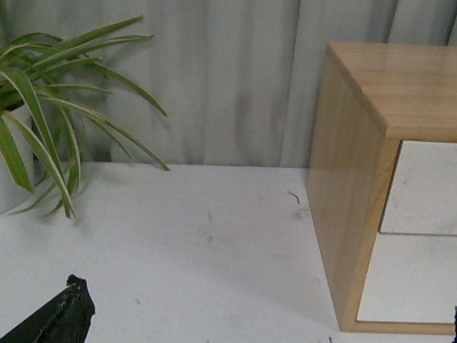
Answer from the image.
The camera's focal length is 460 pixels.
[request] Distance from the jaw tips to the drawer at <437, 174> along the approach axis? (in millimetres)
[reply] around 219 mm
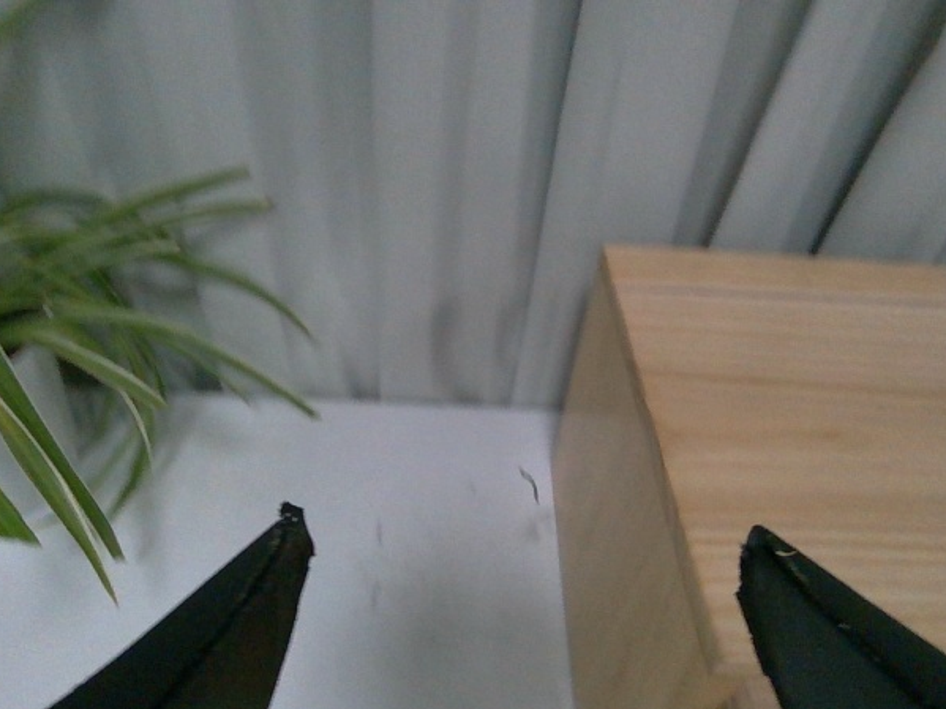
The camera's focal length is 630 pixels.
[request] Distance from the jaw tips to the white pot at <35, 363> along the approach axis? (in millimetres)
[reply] around 284 mm
